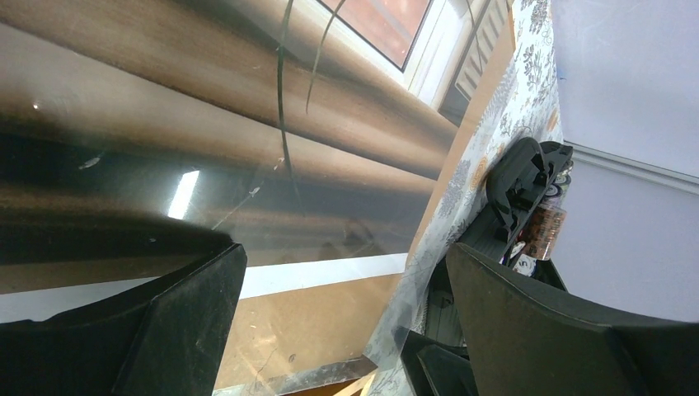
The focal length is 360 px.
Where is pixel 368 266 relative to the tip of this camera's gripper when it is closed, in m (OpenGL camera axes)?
(0.014, -0.027, -0.102)

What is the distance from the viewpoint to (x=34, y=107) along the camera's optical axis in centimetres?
8.2

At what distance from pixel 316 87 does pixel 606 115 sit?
2.052 ft

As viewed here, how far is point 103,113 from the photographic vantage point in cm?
9.3

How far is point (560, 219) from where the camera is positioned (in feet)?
1.496

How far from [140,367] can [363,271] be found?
0.595ft

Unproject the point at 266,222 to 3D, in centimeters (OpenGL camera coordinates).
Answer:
(-3.7, -0.9, -15.7)

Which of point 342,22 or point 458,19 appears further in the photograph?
point 458,19

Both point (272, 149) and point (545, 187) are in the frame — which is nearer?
point (272, 149)

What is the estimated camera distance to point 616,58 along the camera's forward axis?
0.408 m

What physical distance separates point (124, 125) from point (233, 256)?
0.195 feet

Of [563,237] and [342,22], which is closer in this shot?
[342,22]

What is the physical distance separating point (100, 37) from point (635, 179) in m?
0.957

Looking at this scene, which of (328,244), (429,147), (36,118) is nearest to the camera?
(36,118)

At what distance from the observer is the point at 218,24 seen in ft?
0.349

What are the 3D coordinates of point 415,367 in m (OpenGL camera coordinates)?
(0.066, -0.170, -0.363)

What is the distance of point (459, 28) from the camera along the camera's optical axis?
0.717 ft

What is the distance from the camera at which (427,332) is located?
18.17 inches

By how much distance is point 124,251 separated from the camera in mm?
112

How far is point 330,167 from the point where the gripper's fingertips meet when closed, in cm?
4.6

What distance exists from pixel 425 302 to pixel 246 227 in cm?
32.6

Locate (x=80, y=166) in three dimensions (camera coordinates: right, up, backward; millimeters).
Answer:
(-72, 10, -94)

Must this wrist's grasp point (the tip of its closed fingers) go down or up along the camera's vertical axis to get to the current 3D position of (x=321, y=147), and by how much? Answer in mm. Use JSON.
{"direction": "up", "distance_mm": 44}

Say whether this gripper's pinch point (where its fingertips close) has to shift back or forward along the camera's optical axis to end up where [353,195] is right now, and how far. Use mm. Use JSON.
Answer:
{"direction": "forward", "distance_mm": 52}

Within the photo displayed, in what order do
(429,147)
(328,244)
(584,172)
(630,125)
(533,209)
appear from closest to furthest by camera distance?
(328,244) < (429,147) < (533,209) < (630,125) < (584,172)

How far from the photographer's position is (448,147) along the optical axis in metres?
0.278

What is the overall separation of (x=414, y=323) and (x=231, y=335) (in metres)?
0.300
